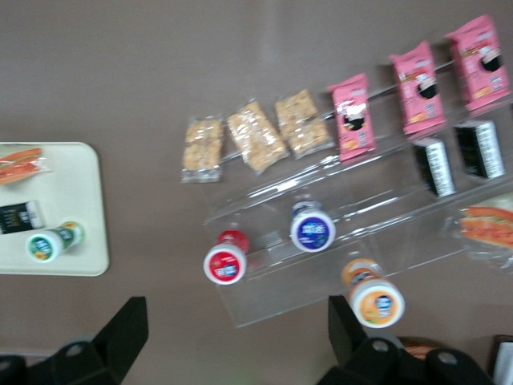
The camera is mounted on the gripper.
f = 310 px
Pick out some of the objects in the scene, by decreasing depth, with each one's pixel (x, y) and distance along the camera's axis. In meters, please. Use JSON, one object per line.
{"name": "white tray", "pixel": [72, 190], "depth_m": 0.589}
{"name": "clear acrylic display rack", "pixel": [381, 209], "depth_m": 0.553}
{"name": "cracker packet", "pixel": [202, 154], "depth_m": 0.519}
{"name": "cracker packet", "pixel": [260, 144], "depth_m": 0.511}
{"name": "cracker packet", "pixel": [300, 124], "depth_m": 0.499}
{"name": "pink snack bag", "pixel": [351, 103], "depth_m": 0.464}
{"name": "pink snack bag", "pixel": [421, 99], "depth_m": 0.456}
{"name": "pink snack bag", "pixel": [474, 47], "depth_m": 0.439}
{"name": "white bottle red cap", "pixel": [226, 263], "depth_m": 0.419}
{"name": "wrapped sandwich", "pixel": [490, 220], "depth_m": 0.366}
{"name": "orange and white bottle", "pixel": [374, 301], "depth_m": 0.349}

